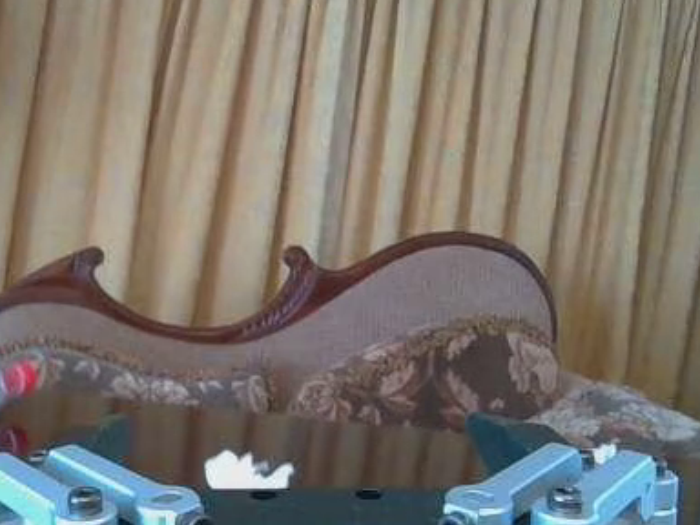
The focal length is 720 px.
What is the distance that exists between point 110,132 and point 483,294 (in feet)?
4.329

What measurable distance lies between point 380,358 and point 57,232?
1232 millimetres

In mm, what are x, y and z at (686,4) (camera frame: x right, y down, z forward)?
(1279, -991, 2912)

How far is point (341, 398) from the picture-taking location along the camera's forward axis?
5.745 feet

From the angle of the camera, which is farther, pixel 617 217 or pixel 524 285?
pixel 617 217

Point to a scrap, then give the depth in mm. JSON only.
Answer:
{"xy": [248, 471], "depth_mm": 535}

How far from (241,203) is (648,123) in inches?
61.75

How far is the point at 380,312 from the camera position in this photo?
2010 millimetres

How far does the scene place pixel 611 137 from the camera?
2.880m

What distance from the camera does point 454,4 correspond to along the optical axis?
266.7 cm

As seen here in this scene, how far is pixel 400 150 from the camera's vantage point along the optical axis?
260.7 centimetres

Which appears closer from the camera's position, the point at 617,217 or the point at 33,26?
the point at 33,26

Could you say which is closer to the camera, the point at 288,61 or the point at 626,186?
the point at 288,61

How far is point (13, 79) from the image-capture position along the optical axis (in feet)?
7.387

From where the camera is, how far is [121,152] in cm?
233.9

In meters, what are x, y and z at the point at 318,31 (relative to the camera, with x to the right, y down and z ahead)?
(-0.114, -0.803, 2.504)

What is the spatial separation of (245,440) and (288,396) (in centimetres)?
114.1

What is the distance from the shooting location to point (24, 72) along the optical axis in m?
2.259
